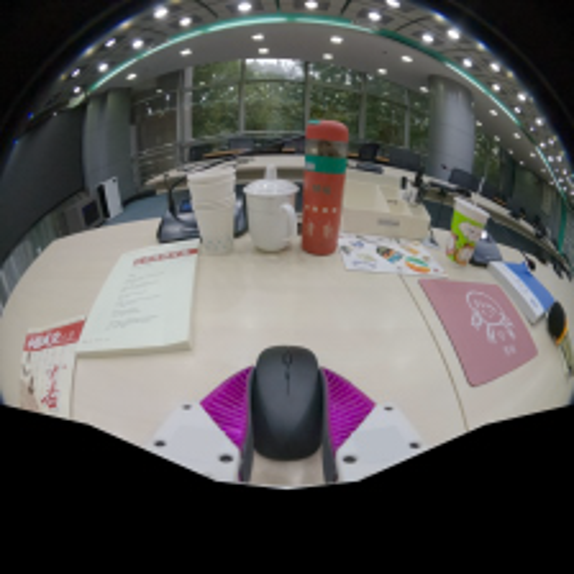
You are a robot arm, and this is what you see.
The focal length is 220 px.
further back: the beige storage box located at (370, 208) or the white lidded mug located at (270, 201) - the beige storage box
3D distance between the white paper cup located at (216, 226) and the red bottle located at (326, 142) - 21.5 cm
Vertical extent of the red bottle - 21.2 cm
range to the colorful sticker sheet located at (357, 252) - 39.1 cm
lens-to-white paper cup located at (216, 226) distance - 34.1 cm
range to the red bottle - 26.9 cm
